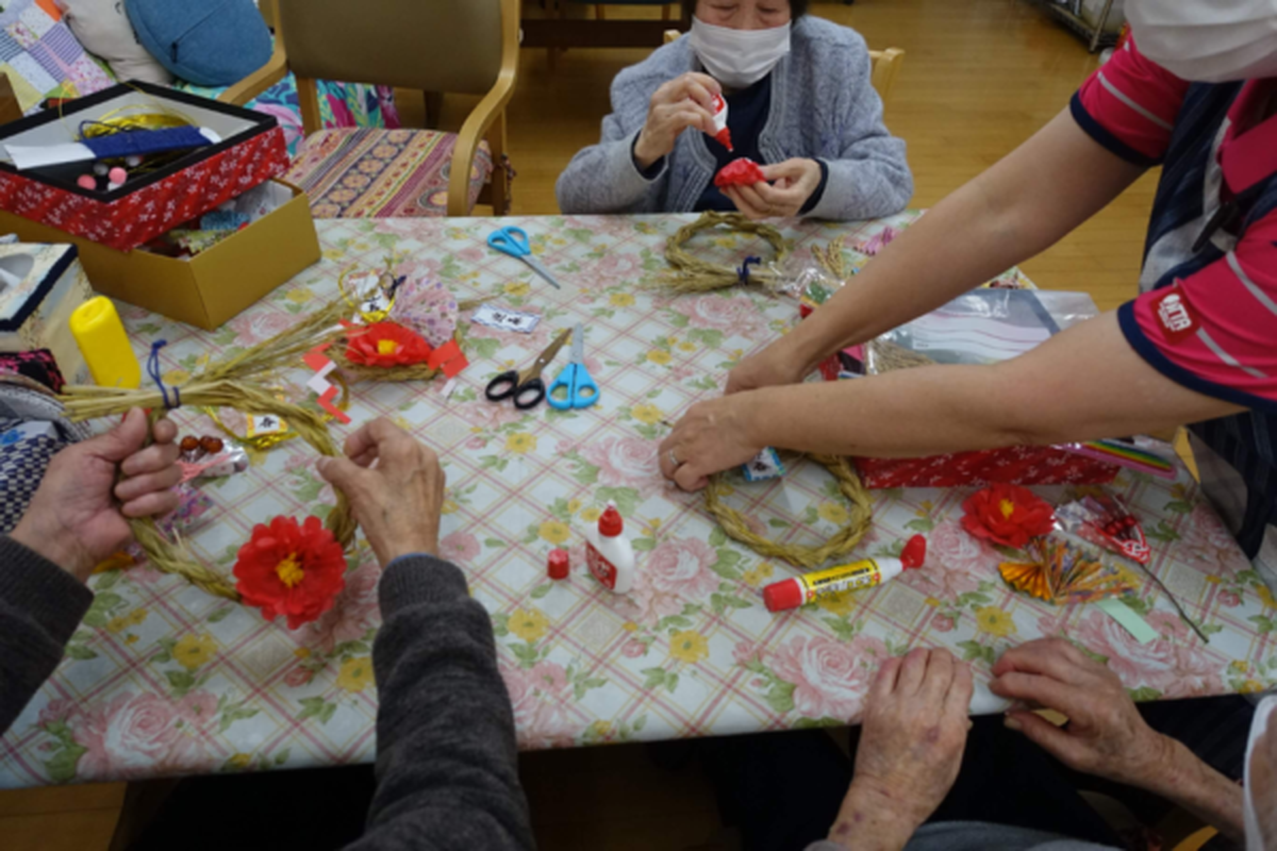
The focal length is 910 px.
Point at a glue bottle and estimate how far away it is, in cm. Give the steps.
Pixel: (843, 577)
Edges: (763, 601), (924, 554)
Size in pixels = √((924 − 763)² + (601 − 554)²) = 168 px
Real size ≈ 14.0 cm
Depth = focal length × real size ÷ size in pixels = 910 × 14.0 ÷ 168 = 75.8 cm
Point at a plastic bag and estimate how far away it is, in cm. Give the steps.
Pixel: (980, 328)
Edges: (867, 356), (1095, 303)
Size in pixels = √((1095 − 867)² + (356 − 303)²) = 234 px
Real size ≈ 24.7 cm
Depth = focal length × real size ÷ size in pixels = 910 × 24.7 ÷ 234 = 96.1 cm
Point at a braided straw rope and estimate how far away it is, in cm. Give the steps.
Pixel: (799, 549)
Edges: (720, 524), (871, 515)
Size in pixels = √((871 − 720)² + (524 − 515)²) = 151 px
Real size ≈ 13.3 cm
Depth = focal length × real size ÷ size in pixels = 910 × 13.3 ÷ 151 = 80.2 cm
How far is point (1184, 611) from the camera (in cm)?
76.9
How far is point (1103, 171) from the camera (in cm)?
85.5
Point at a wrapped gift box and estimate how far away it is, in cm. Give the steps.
Pixel: (986, 469)
Edges: (858, 471), (1116, 466)
Size in pixels = √((1116 − 858)² + (471 − 466)²) = 258 px
Real size ≈ 24.0 cm
Depth = focal length × real size ÷ size in pixels = 910 × 24.0 ÷ 258 = 84.7 cm
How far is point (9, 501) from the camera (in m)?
0.712
